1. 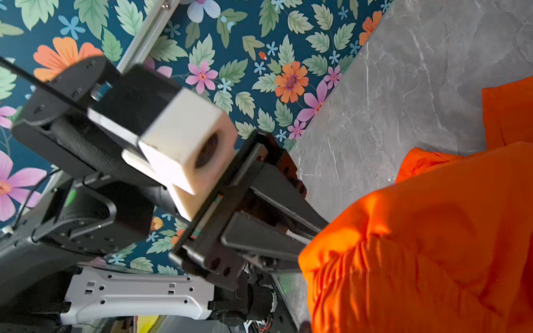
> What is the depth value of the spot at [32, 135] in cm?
19.8
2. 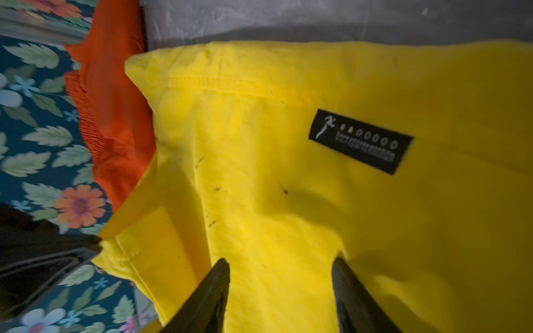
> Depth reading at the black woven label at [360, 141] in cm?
7.7
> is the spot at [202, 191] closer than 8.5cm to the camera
no
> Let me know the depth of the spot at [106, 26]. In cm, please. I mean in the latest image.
22.2
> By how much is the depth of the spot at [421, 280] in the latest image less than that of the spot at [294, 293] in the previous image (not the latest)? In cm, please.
47.2
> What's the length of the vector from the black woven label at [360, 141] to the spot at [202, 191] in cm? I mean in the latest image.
12.7
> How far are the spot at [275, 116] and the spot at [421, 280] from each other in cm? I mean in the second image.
9.2
